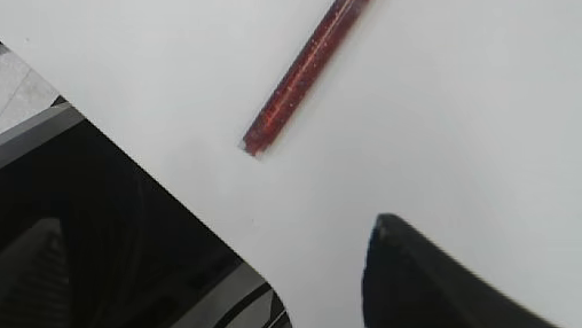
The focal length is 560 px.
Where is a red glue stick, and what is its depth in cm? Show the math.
Position in the image: (324, 40)
Endpoints: (313, 33), (336, 49)
Size in pixels = √((336 − 313)² + (49 − 33)²) = 28 px
Real size ≈ 1.4 cm
Depth = focal length × real size / size in pixels = 560 × 1.4 / 28 = 28.0 cm
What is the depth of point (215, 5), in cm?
30.5
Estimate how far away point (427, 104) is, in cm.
27.7
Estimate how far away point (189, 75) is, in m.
0.310
